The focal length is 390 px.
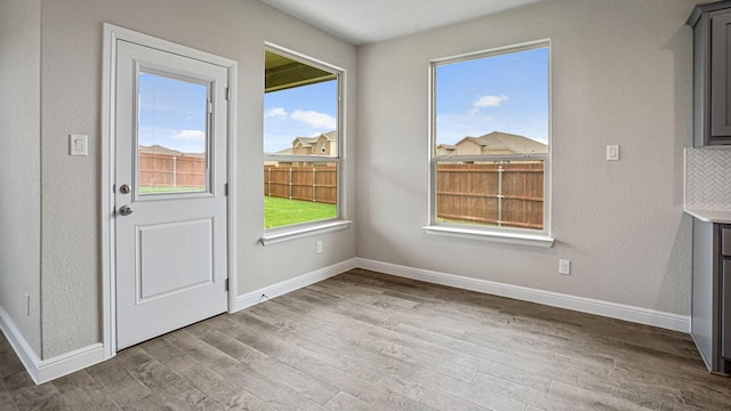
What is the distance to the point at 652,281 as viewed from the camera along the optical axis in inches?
116

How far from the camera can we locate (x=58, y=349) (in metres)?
2.23

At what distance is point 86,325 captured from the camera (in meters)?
2.34

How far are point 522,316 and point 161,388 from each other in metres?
2.59

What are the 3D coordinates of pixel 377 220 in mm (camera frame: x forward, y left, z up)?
(4473, -139, -179)

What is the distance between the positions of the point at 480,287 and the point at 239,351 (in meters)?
2.31

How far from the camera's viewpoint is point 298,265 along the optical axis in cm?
387

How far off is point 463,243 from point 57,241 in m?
3.21

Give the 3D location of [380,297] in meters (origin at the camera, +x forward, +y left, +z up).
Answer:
(3.60, -0.14, -0.86)

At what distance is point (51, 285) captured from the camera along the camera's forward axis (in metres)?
2.20

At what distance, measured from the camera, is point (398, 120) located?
423 centimetres

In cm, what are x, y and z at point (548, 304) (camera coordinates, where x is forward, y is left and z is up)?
(339, -161, -87)

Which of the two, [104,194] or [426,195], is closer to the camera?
[104,194]

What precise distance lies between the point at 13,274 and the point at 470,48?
4.05m

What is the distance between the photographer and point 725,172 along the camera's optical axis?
8.77 feet

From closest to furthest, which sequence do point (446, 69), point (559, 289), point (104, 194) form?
point (104, 194), point (559, 289), point (446, 69)

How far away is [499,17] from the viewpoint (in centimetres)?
353

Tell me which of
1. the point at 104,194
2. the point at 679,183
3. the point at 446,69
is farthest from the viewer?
the point at 446,69

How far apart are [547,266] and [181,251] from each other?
3.02 metres

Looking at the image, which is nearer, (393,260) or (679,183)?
(679,183)

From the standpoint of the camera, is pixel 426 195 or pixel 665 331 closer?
pixel 665 331

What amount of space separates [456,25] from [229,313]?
11.1 feet

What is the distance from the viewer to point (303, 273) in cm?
393
